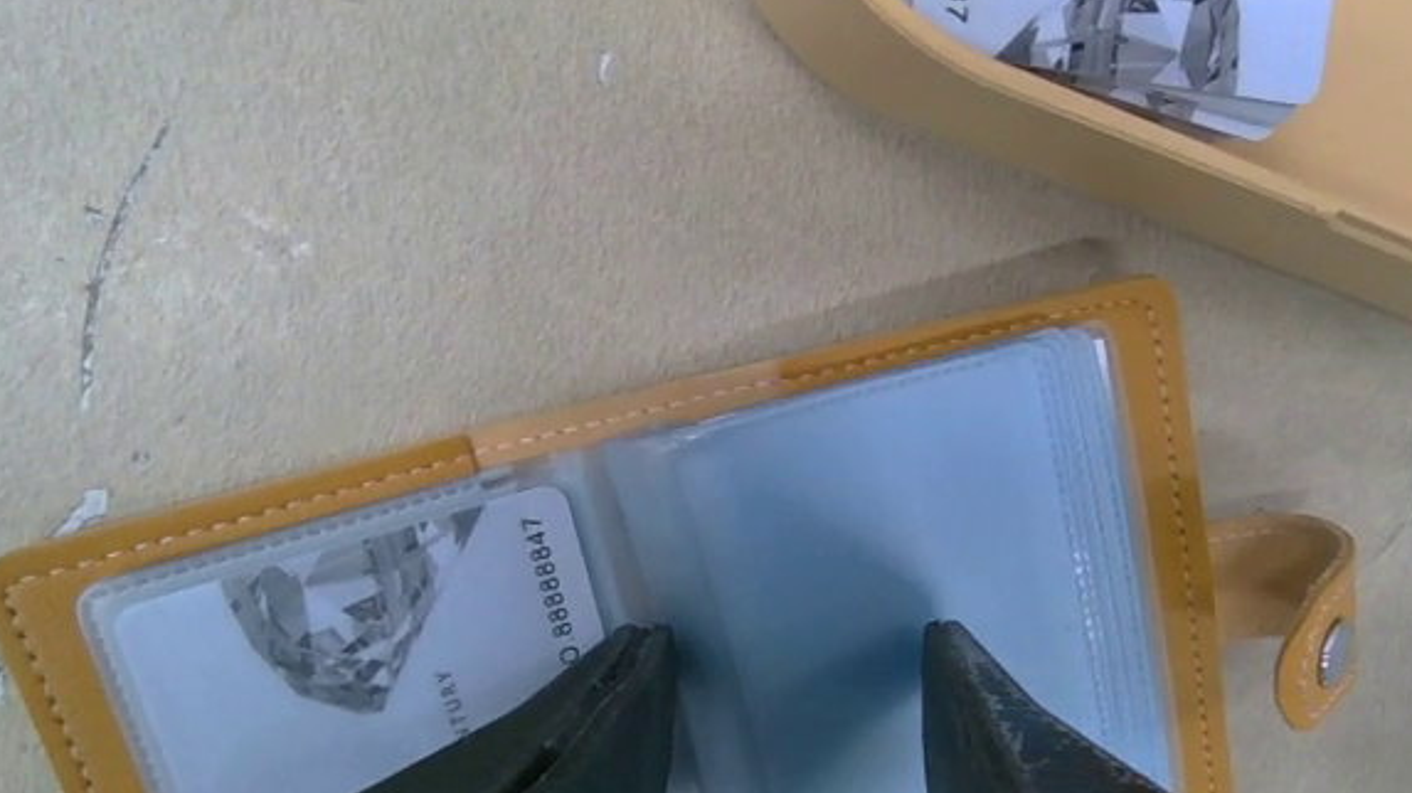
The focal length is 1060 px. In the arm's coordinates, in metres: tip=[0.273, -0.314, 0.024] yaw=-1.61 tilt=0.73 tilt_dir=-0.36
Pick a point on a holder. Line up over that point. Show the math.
Holder: at (873, 481)
Going straight down, the gripper lands at: (792, 646)
Gap right in the image: about 0.011 m
Gap up in the image: about 0.022 m
Image right, in the arm's axes = (cos(yaw), sin(yaw)) = (cos(-1.61), sin(-1.61)) = (-0.039, -0.999)
Image up, in the arm's axes = (-sin(yaw), cos(yaw)) = (0.999, -0.039)
Move = gap right * image right + gap up * image up = 0.011 * (-0.039, -0.999) + 0.022 * (0.999, -0.039) = (0.022, -0.012) m
Goal = tip + move = (0.273, -0.314) + (0.022, -0.012) = (0.295, -0.326) m
Distance to move = sqrt(0.022^2 + (-0.012)^2) = 0.025 m
Lined up to begin with (within 0.02 m)? 0.025 >= 0.02, so no
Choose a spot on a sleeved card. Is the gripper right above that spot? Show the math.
Sleeved card: at (319, 656)
Going straight down, the gripper lands at: (792, 646)
Gap right in the image: about -0.061 m
Gap up in the image: about 0.003 m
Image right, in the arm's axes = (cos(yaw), sin(yaw)) = (cos(-1.61), sin(-1.61)) = (-0.039, -0.999)
Image up, in the arm's axes = (-sin(yaw), cos(yaw)) = (0.999, -0.039)
Move = gap right * image right + gap up * image up = -0.061 * (-0.039, -0.999) + 0.003 * (0.999, -0.039) = (0.005, 0.061) m
Goal = tip + move = (0.273, -0.314) + (0.005, 0.061) = (0.278, -0.253) m
Distance to move = sqrt(0.005^2 + 0.061^2) = 0.061 m
Lined up (within 0.02 m)? 0.061 >= 0.02, so no
